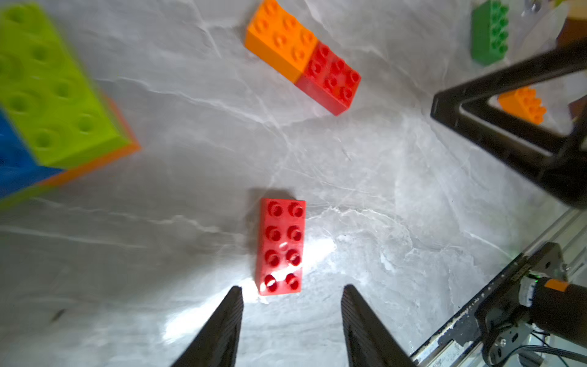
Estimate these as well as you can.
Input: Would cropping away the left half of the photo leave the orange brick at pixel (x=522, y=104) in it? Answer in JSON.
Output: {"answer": "yes"}
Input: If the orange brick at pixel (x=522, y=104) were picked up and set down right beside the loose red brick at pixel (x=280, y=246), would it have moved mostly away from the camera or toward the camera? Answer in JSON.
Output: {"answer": "toward the camera"}
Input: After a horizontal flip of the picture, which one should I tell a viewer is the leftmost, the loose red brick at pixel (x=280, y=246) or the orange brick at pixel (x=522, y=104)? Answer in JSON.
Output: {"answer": "the orange brick"}
